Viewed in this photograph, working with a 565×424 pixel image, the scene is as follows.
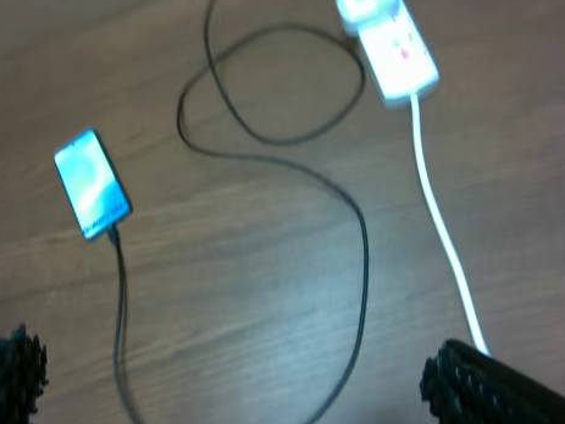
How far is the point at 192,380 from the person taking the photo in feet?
1.348

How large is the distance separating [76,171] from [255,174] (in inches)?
10.28

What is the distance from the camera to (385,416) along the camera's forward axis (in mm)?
368

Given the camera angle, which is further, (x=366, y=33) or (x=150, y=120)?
(x=150, y=120)

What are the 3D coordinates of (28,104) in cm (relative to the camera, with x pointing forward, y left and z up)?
(61.2, 41.8, 17.7)

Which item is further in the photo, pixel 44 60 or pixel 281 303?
pixel 44 60

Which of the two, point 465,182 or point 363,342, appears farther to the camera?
point 465,182

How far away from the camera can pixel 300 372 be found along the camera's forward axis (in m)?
0.394

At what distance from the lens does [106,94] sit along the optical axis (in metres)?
0.581

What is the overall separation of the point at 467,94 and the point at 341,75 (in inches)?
5.76

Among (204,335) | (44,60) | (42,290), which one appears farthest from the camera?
(44,60)

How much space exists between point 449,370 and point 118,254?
456 millimetres

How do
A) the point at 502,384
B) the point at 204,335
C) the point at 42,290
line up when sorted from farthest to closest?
the point at 42,290
the point at 204,335
the point at 502,384

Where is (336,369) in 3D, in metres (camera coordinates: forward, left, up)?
(0.389, -0.051, -0.153)

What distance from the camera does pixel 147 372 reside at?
0.423 m

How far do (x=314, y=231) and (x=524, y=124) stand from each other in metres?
0.246

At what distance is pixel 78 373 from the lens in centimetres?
43.7

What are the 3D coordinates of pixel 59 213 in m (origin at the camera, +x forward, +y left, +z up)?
(0.522, 0.311, -0.002)

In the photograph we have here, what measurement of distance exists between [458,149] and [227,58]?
0.325m

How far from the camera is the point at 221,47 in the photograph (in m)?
0.564

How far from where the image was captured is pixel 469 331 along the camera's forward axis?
1.244 ft

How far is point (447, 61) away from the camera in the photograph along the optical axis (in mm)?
483

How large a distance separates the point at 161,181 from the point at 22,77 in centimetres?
37.2
